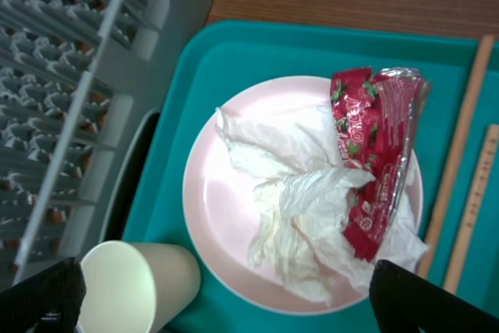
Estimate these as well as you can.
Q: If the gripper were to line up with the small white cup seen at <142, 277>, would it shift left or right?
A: Left.
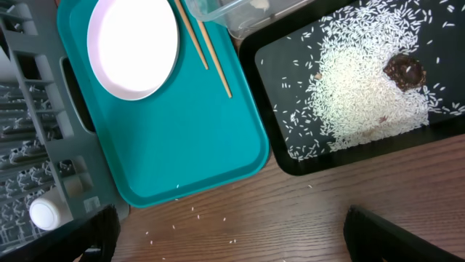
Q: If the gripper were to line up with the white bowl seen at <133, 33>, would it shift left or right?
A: Left.
